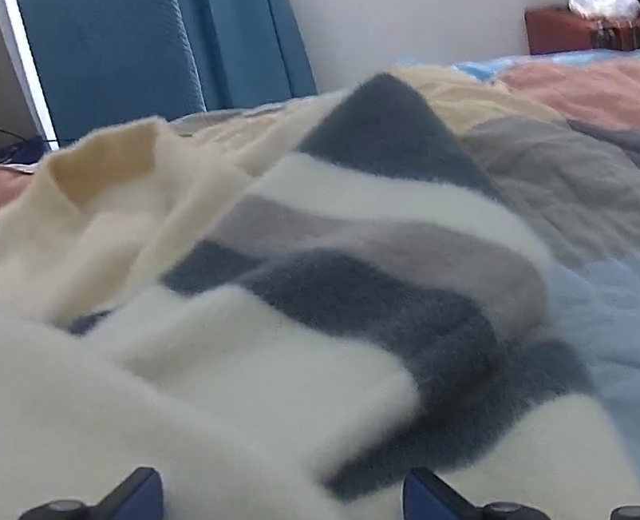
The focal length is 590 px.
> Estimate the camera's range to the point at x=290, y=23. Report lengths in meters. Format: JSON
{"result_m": 2.032}
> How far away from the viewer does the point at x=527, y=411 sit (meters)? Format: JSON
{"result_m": 0.177}
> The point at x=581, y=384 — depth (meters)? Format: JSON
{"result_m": 0.183}
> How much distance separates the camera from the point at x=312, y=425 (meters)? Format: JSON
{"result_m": 0.189}
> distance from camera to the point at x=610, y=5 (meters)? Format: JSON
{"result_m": 1.623}
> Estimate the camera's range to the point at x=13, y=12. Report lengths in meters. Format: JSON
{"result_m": 1.210}
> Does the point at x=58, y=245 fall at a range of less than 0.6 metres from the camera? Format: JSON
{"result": true}
